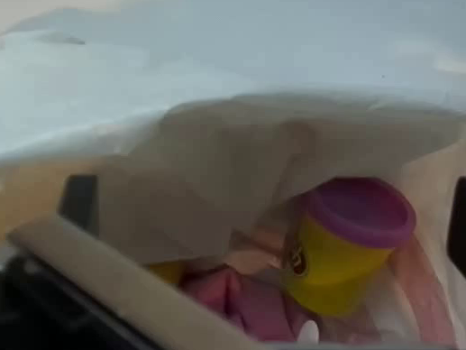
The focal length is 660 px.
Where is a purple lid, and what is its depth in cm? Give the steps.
Location: (355, 205)
Edge pixels: (315, 188), (412, 232)
Apparent size = sqrt((412 - 315)**2 + (232 - 188)**2) = 107 px
Actual size ~ 4.0 cm
Distance from the camera = focal length * actual size / apparent size = 660 * 4.0 / 107 = 24.7 cm
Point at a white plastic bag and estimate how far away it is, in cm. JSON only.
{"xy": [207, 142], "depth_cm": 24.1}
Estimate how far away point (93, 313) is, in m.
0.092
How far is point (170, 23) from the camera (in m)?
0.300
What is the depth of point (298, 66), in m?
0.300
